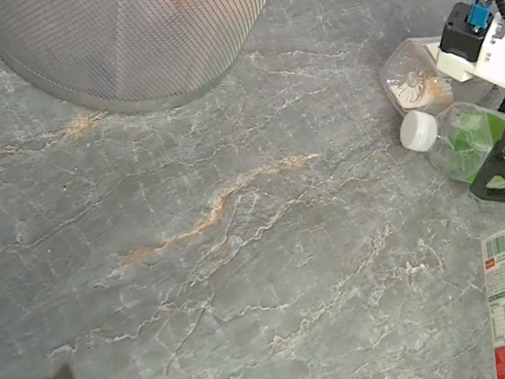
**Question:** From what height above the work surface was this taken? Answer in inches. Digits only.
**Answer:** 14

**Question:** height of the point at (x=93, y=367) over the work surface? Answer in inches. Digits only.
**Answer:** 0

